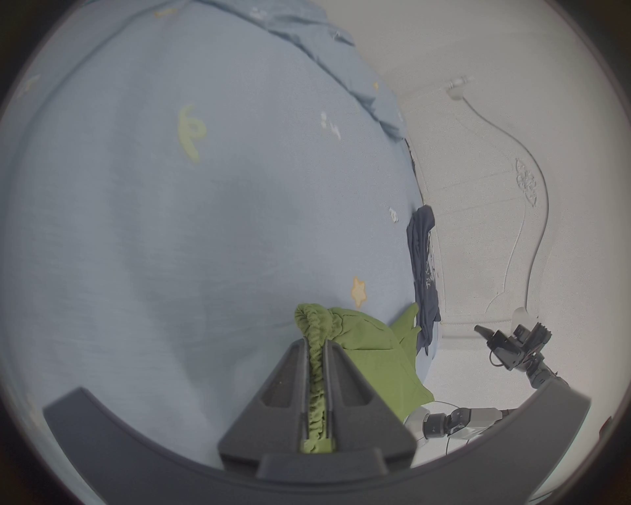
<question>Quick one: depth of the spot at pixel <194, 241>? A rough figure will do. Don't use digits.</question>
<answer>Nine centimetres.</answer>
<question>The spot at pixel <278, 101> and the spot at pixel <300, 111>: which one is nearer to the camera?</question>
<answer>The spot at pixel <278, 101>.</answer>
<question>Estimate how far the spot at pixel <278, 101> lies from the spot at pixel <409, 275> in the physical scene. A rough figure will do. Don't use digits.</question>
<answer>Forty-three centimetres.</answer>
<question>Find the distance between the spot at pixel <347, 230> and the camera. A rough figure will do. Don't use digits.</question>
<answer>Twenty-one centimetres.</answer>
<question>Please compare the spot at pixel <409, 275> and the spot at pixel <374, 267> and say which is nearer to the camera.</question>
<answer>The spot at pixel <374, 267>.</answer>
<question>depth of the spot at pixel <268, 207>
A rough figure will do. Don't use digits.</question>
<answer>Thirteen centimetres.</answer>
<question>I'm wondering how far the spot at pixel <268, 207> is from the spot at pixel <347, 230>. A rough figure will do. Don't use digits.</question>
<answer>Eleven centimetres.</answer>
